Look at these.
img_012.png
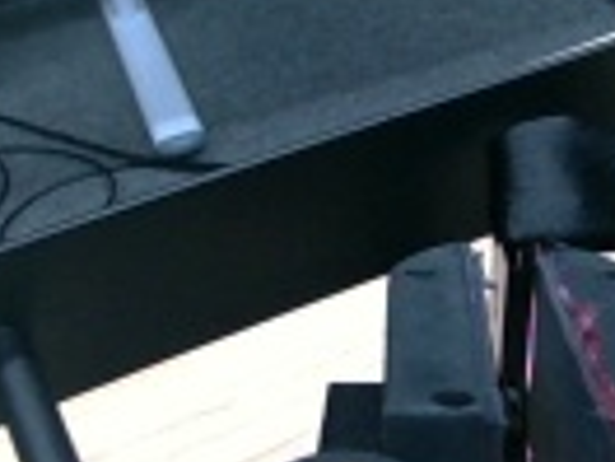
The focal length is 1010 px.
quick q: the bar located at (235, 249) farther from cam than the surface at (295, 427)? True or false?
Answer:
false
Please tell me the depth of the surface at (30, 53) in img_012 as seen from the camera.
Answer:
1.63 m
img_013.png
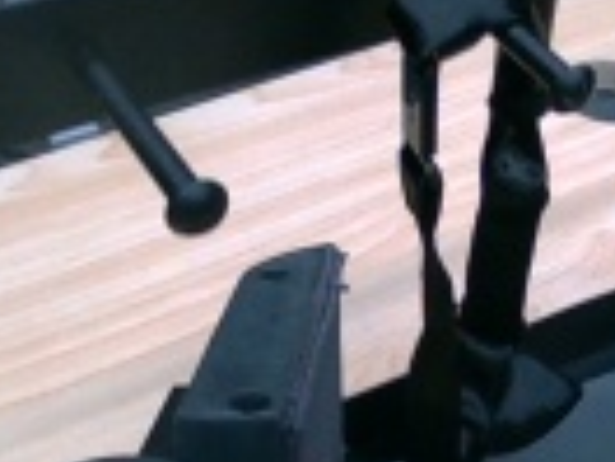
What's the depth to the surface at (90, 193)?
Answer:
0.43 m
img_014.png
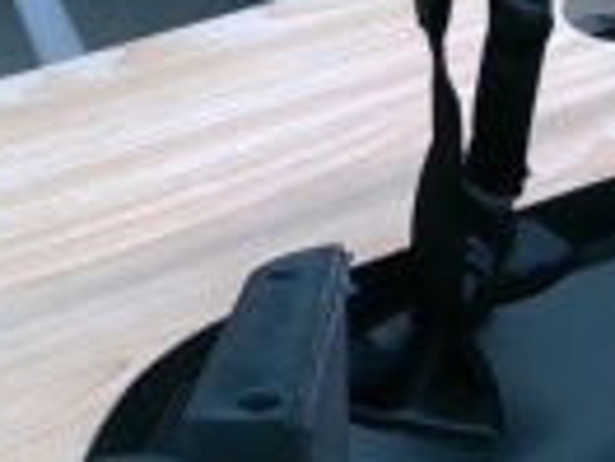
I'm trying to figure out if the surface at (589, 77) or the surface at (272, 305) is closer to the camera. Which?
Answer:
the surface at (272, 305)
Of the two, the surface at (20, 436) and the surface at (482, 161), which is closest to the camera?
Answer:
the surface at (482, 161)
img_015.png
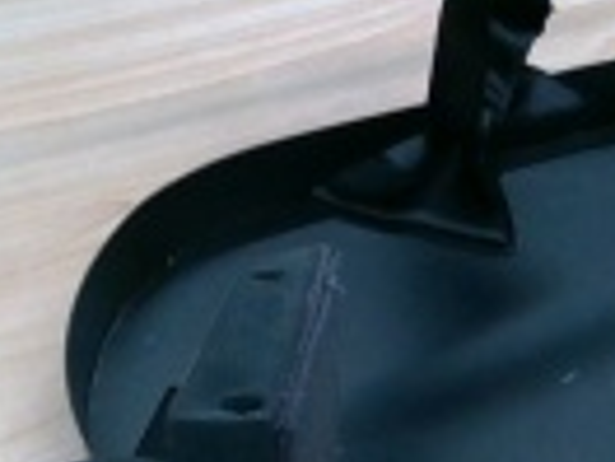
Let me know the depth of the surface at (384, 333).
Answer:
0.30 m
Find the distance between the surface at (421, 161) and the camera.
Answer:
0.25 m
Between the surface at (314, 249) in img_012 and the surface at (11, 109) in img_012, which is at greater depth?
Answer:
the surface at (11, 109) in img_012
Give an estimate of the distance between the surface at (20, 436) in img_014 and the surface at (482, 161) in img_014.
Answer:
0.17 m
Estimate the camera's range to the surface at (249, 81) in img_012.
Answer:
1.51 m
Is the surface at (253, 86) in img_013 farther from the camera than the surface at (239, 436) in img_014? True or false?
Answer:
true
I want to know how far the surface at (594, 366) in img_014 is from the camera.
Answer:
0.32 m
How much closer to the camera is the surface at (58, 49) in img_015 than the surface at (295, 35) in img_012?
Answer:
1.19 m
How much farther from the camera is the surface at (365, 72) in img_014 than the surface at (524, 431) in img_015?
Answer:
0.17 m
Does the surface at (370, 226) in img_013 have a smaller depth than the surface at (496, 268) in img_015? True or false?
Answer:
false
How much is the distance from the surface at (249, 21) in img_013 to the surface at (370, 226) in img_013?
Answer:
0.24 m
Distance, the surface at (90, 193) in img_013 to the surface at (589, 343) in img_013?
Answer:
0.21 m
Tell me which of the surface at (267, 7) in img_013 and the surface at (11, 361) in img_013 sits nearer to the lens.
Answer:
the surface at (267, 7) in img_013
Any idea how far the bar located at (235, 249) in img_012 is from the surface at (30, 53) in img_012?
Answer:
1.60 m
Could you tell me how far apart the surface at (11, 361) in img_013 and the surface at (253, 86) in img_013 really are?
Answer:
0.18 m
